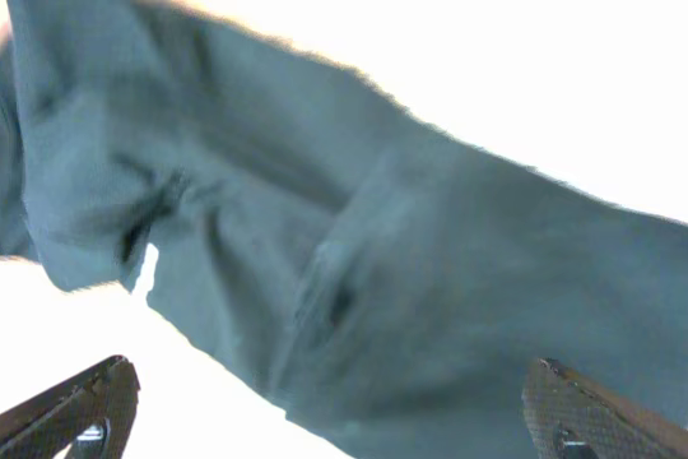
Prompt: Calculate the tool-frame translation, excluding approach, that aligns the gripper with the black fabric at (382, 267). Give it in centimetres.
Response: Move 2.4 centimetres right and 2.7 centimetres down.

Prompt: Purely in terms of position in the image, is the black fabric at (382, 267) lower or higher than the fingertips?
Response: The black fabric at (382, 267) is higher in the image.

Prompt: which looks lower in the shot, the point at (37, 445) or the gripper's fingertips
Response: The point at (37, 445) is lower in the shot.

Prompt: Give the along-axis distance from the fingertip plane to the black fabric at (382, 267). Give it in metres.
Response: 0.099 metres.

